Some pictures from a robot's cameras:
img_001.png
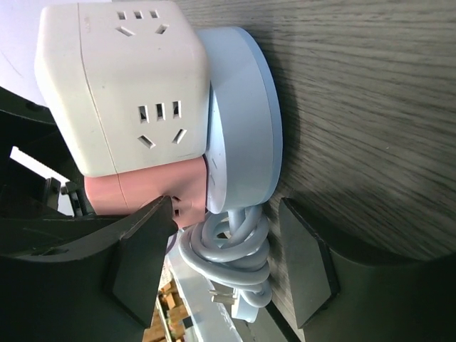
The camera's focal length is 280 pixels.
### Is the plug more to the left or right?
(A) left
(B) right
A

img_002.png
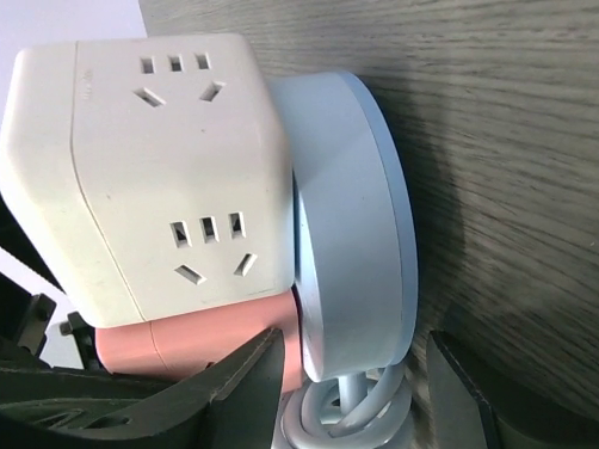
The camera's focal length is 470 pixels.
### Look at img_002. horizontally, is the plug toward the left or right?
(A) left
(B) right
A

